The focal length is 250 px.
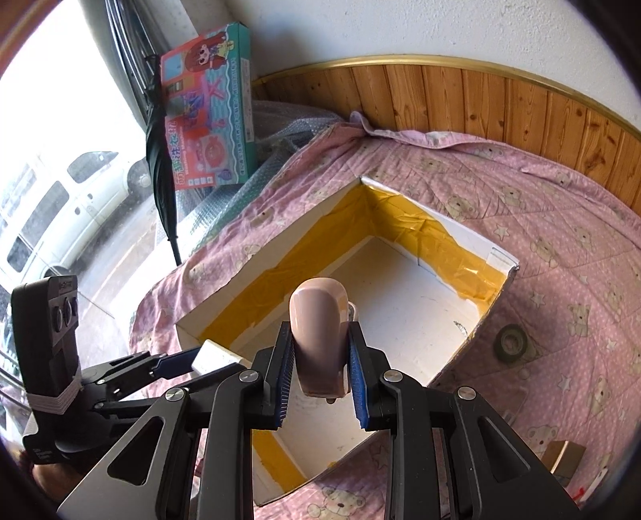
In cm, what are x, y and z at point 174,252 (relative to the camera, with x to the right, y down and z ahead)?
(-34.9, -3.0, 52.9)

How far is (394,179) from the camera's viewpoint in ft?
1.45

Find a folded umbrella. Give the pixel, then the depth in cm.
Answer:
(160,168), 49.9 cm

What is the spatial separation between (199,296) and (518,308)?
52.2cm

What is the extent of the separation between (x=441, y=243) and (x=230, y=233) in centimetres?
42.3

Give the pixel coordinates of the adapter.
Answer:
[214, 356]

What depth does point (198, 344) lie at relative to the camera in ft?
0.89

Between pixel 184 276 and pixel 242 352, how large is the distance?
211 mm

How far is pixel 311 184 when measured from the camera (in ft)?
1.75

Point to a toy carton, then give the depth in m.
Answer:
(208, 116), 0.532 m

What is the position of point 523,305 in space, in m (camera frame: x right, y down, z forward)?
(0.278, 0.055, 0.245)

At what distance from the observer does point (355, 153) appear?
21.21 inches

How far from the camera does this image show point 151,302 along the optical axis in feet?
1.41

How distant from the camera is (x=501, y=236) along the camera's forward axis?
12.24 inches

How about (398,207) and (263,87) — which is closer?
(398,207)

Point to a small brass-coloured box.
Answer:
(563, 458)

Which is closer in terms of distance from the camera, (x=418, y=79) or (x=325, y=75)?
(x=418, y=79)

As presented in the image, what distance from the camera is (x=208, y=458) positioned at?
0.04m

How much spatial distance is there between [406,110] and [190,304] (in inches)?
24.96

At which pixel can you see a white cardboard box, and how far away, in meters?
[452,224], 0.221 meters

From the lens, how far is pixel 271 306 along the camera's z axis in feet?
1.11

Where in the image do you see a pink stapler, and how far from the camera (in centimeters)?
(318,332), 10.3 centimeters
